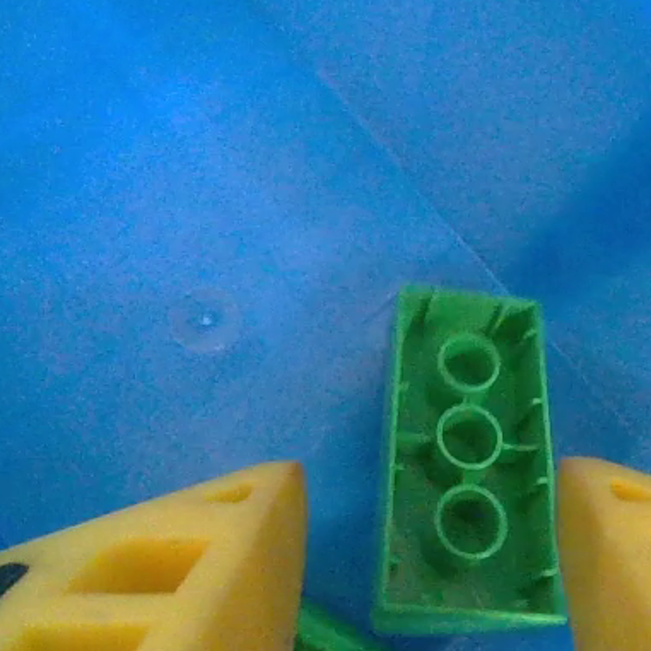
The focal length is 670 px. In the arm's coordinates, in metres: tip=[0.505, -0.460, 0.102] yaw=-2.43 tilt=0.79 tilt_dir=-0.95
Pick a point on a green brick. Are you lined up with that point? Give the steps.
Green brick: pixel (469, 551)
Spot straight below the gripper: (412, 493)
Offset right in the image ≈ 0.010 m
Offset up in the image ≈ -0.010 m
Image right, in the arm's axes = (cos(yaw), sin(yaw)) = (cos(-2.43), sin(-2.43)) = (-0.757, -0.653)
Image up, in the arm's axes = (-sin(yaw), cos(yaw)) = (0.653, -0.757)
Move = offset right * image right + offset up * image up = 0.010 * (-0.757, -0.653) + (-0.010) * (0.653, -0.757) = (-0.014, 0.001) m
New position = tip + move = (0.505, -0.460) + (-0.014, 0.001) = (0.491, -0.459) m
Length of the move = sqrt((-0.014)^2 + 0.001^2) = 0.014 m
Lined up (within 0.02 m)? 0.014 < 0.02, so yes
